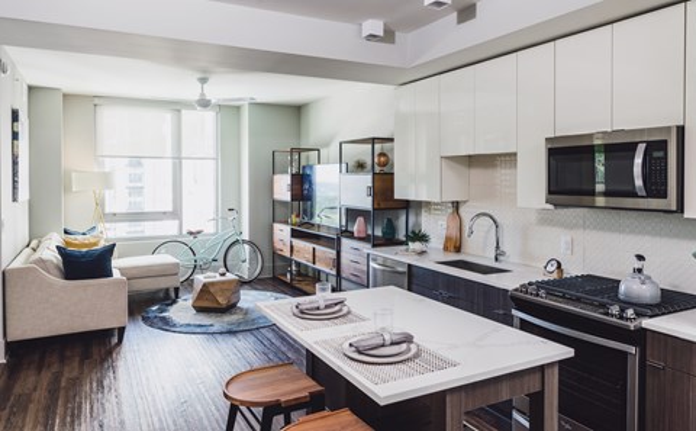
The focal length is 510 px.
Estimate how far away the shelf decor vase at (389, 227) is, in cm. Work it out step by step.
Endpoints: (389, 217), (389, 240)
True span ≈ 23.2 cm
Apparent span = 240 - 217 = 23 px
Distance = focal length × true span / apparent span = 510 × 23.2 / 23 = 514.4 cm
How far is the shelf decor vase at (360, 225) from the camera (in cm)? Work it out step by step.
Endpoints: (360, 215), (360, 238)
True span ≈ 24.3 cm
Apparent span = 238 - 215 = 23 px
Distance = focal length × true span / apparent span = 510 × 24.3 / 23 = 538.8 cm
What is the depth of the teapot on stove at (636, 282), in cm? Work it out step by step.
Endpoints: (639, 253), (639, 304)
True span ≈ 24.4 cm
Apparent span = 304 - 253 = 51 px
Distance = focal length × true span / apparent span = 510 × 24.4 / 51 = 244.0 cm
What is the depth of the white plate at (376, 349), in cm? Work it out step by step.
Endpoints: (342, 347), (419, 347)
True span ≈ 26.8 cm
Apparent span = 419 - 342 = 77 px
Distance = focal length × true span / apparent span = 510 × 26.8 / 77 = 177.5 cm
